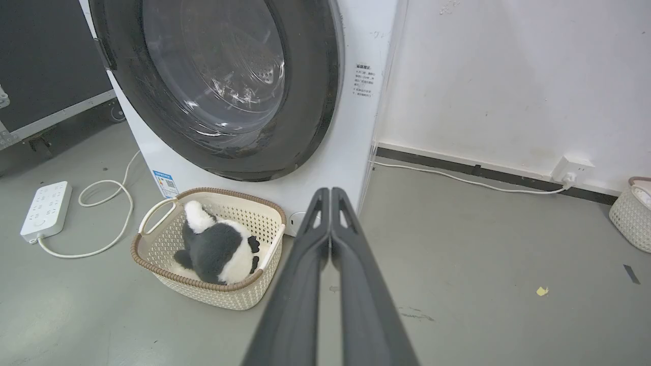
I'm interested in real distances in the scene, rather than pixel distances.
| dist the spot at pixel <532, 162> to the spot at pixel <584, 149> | 0.155 meters. |
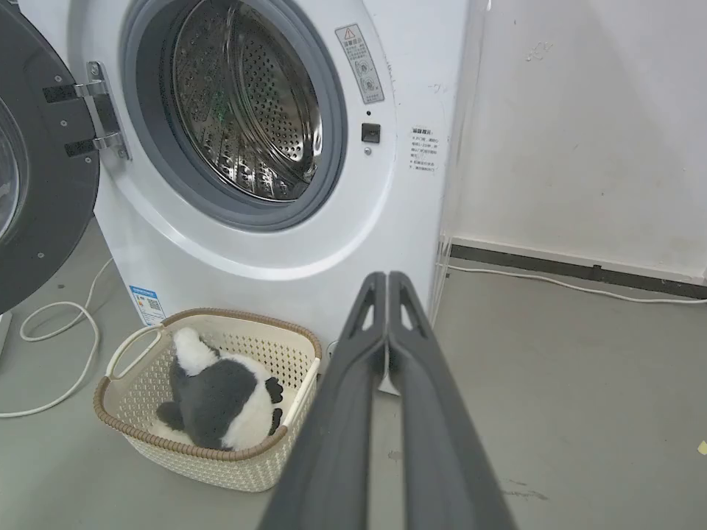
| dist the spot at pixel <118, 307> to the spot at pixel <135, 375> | 0.410 meters. |
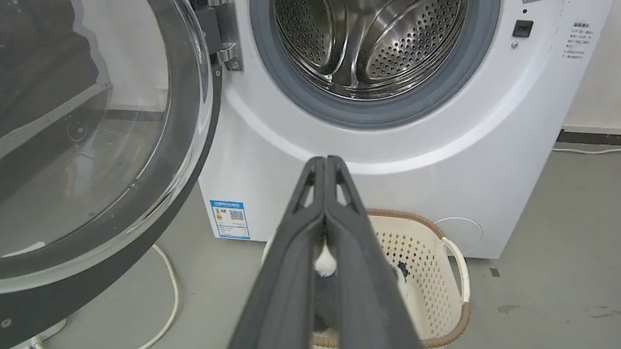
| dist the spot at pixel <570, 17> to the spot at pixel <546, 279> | 0.523 meters. |
